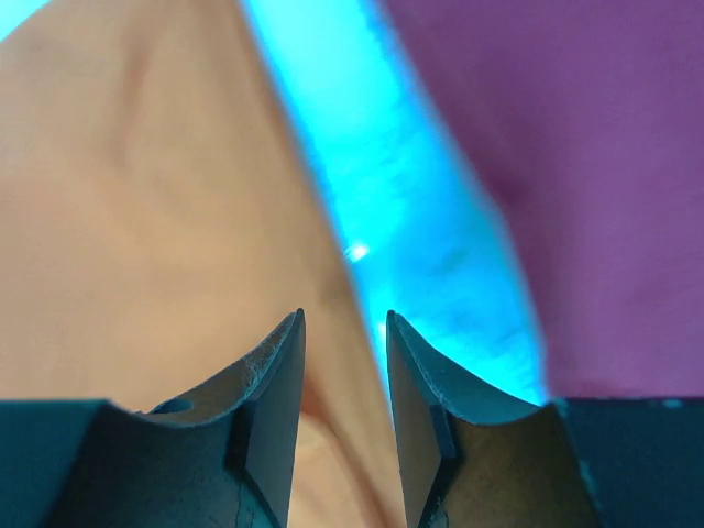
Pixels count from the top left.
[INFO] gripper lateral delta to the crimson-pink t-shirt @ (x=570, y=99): right 6.1 centimeters
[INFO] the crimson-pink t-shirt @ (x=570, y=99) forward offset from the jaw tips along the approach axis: 2.6 centimeters
